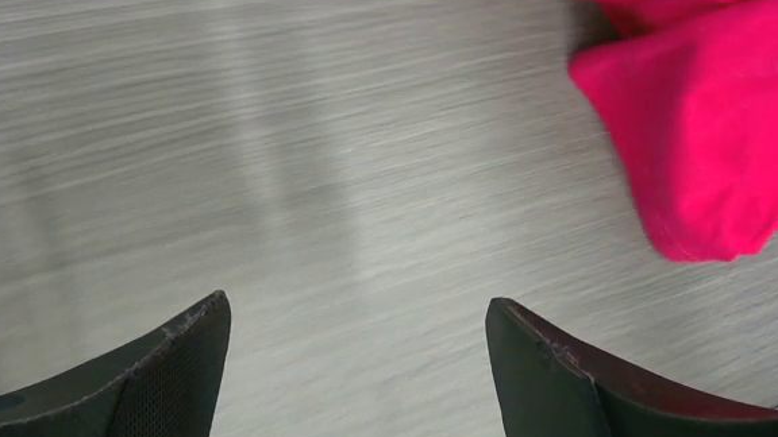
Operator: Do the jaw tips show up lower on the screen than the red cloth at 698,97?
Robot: yes
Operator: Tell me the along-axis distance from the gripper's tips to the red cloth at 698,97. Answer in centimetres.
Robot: around 13.3 cm
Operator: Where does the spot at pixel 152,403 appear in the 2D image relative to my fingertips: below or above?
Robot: below
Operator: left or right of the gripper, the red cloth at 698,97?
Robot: right
